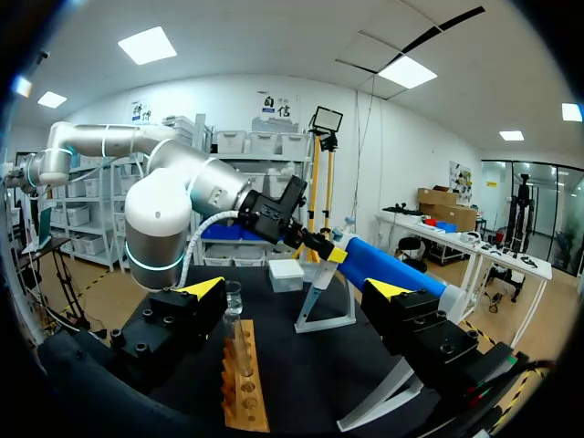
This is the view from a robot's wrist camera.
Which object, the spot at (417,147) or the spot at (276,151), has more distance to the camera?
The spot at (417,147)
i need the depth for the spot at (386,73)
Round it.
1.8 m
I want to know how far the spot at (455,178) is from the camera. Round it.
3.1 m
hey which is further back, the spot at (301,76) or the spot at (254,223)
The spot at (301,76)
